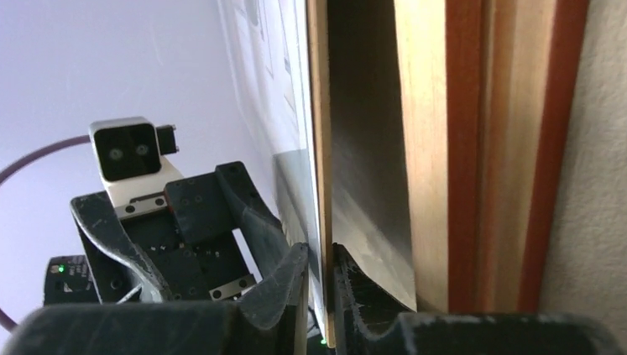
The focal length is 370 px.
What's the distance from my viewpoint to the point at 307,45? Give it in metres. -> 0.088
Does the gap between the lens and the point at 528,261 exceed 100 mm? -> Nope
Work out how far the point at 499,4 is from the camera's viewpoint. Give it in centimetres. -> 5.5
